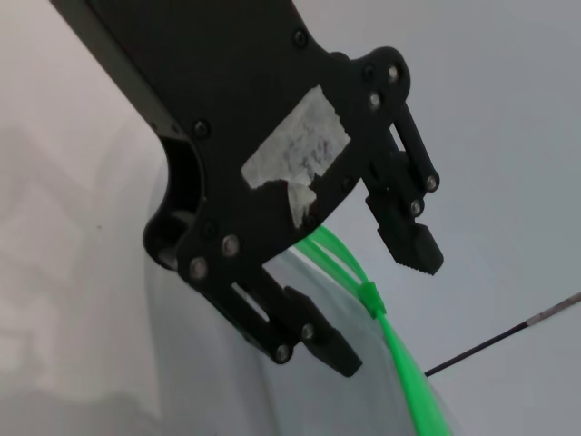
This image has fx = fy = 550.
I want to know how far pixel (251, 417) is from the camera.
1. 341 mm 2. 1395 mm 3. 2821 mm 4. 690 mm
1.
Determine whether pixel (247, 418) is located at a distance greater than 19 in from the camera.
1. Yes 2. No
2.
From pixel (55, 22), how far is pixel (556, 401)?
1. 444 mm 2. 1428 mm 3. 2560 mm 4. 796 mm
1.
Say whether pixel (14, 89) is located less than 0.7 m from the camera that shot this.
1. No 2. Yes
2.
